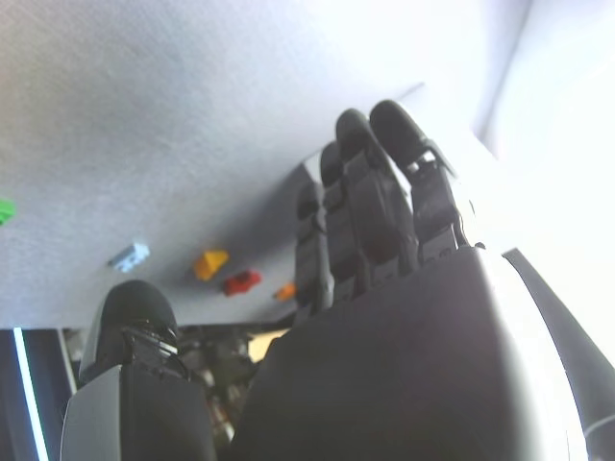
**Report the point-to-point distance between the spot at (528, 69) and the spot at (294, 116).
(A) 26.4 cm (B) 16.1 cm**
A

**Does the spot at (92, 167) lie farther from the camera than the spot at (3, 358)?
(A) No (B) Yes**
A

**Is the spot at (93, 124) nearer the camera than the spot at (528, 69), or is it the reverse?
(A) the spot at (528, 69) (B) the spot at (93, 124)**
B

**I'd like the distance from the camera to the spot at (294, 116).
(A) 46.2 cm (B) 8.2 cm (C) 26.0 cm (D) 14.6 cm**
C

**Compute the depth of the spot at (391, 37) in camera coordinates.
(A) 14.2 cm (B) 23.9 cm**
B

